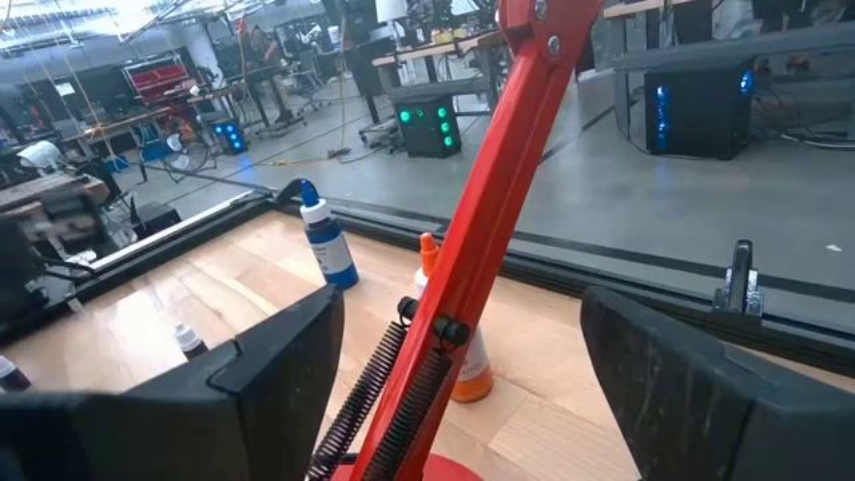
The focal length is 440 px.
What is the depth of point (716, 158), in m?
2.451
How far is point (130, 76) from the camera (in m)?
3.663
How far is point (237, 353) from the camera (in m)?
0.070
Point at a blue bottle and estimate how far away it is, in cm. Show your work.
Pixel: (325, 234)
Endpoints: (302, 180), (347, 287)
Apparent span = sqrt((347 - 302)^2 + (287 - 180)^2) = 116 px
Actual span: about 11.9 cm
Depth = focal length * actual span / apparent span = 440 * 11.9 / 116 = 45.1 cm
